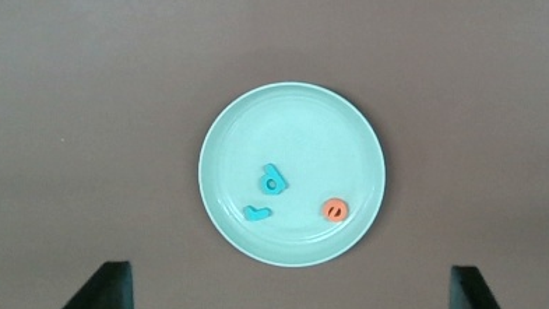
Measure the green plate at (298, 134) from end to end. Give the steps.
Physical span ≈ 19.9 cm
Edge pixels: (199, 174), (384, 174)
Span in the image = 384 - 199 = 185 px
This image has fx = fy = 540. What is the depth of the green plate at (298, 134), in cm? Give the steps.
Depth = focal length × physical span / span in the image = 540 × 19.9 / 185 = 58.1 cm
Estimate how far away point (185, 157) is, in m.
0.60
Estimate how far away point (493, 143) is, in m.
0.58
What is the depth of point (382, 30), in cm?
58.0
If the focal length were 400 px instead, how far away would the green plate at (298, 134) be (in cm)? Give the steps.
Depth = focal length × physical span / span in the image = 400 × 19.9 / 185 = 43.0 cm
